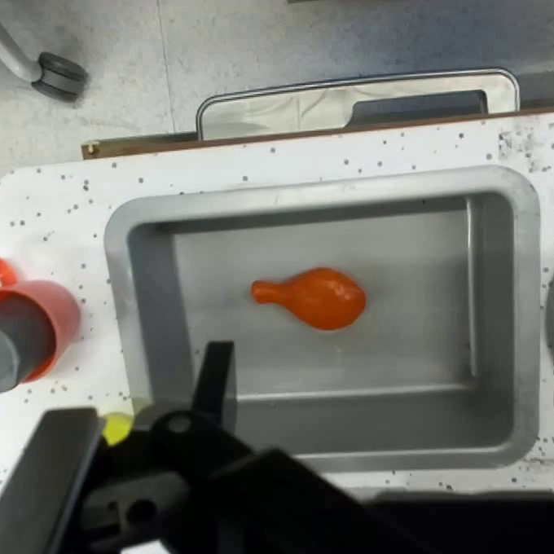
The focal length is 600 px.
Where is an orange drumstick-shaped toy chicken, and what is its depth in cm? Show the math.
Location: (322, 296)
Opposite edges: (298, 318), (321, 267)
Span in pixels = sqrt((321 - 298)^2 + (318 - 267)^2) = 56 px
Actual span ≈ 3.7 cm
Depth = focal length * actual span / span in pixels = 600 * 3.7 / 56 = 39.6 cm
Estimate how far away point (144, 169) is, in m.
0.353
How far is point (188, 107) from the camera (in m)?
0.875
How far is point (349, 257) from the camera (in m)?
0.419
